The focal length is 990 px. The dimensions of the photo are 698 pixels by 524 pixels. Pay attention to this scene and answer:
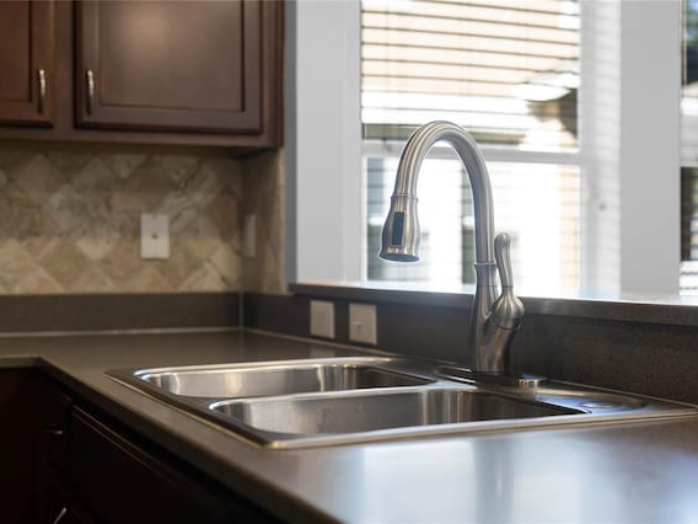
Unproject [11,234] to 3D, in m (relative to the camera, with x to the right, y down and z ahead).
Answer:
(-0.94, -0.08, 2.75)

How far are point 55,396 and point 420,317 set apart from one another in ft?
2.50

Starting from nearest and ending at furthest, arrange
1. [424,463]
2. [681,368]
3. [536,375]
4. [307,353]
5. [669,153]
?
1. [424,463]
2. [681,368]
3. [536,375]
4. [307,353]
5. [669,153]

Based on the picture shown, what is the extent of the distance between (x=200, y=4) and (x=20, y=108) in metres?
0.55

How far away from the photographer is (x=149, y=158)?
9.50ft

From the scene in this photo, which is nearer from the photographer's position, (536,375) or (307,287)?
(536,375)

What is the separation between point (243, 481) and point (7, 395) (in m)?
1.45

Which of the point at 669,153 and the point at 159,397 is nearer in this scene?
the point at 159,397

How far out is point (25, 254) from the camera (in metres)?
2.77

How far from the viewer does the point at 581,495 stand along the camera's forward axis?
2.78 ft

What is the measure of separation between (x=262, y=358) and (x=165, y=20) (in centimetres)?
104

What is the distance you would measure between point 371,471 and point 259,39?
6.38ft

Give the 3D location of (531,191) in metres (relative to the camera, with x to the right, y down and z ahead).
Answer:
(0.56, -0.22, 3.05)

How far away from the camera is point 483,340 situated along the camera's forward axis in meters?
1.59

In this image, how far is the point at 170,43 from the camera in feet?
8.52

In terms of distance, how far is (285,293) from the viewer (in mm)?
2679

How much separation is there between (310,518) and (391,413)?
765mm

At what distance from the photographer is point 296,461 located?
974mm

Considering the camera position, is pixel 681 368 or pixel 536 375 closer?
pixel 681 368

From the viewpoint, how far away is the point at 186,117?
2595 millimetres

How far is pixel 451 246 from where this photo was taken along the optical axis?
2.96 metres

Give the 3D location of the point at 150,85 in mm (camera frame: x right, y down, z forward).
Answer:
(-517, -459, 2572)

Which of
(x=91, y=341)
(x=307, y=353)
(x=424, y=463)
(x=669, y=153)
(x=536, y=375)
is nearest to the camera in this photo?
(x=424, y=463)
